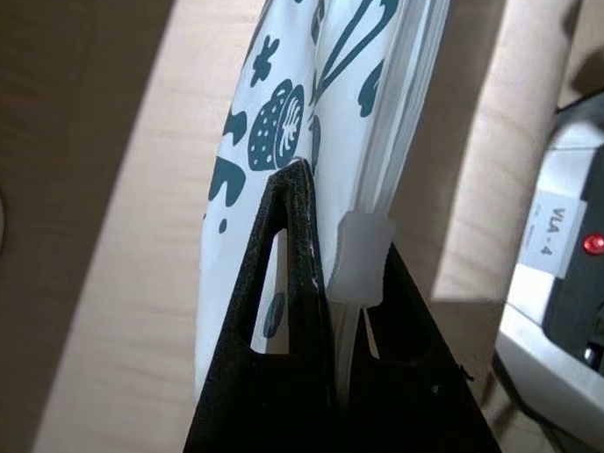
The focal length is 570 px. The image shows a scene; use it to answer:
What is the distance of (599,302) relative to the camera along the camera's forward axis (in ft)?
2.437

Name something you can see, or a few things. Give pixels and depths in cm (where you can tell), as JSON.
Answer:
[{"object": "bag", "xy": [334, 51], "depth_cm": 12.7}, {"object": "white zip slider", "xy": [360, 257]}]

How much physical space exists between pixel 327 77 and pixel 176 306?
194 mm

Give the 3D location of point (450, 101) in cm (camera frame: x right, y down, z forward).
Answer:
(7.0, -6.0, 27.3)

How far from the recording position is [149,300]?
0.965 feet

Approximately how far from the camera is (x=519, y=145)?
10.76 inches

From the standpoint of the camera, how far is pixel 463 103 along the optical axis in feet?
0.895

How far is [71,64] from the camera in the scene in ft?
1.046

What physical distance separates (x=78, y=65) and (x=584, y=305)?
0.672m

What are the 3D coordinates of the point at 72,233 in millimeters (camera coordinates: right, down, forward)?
(-127, 4, 307)

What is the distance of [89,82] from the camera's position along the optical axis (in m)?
0.315

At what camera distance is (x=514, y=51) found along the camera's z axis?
27.2cm

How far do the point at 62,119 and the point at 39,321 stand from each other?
0.375 ft

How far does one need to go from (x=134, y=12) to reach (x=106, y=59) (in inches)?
1.22

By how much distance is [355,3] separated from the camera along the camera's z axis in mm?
125
